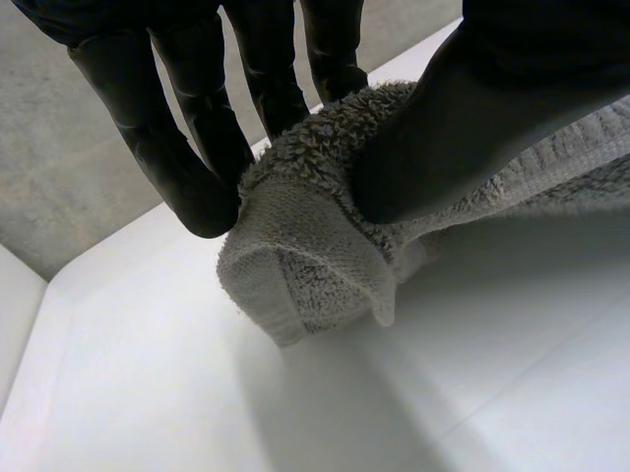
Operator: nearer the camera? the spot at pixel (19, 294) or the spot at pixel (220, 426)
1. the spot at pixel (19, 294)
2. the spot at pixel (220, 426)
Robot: 2. the spot at pixel (220, 426)
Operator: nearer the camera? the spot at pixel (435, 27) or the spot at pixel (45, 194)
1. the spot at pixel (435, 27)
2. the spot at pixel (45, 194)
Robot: 2. the spot at pixel (45, 194)
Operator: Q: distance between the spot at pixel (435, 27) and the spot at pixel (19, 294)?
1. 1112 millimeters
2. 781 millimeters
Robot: 2. 781 millimeters
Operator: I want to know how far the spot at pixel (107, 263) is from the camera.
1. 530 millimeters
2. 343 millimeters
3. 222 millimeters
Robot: 1. 530 millimeters
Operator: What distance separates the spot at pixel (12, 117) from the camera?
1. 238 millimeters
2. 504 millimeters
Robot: 2. 504 millimeters
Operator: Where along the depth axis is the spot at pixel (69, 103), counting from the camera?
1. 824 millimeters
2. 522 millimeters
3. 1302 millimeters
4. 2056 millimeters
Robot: 2. 522 millimeters
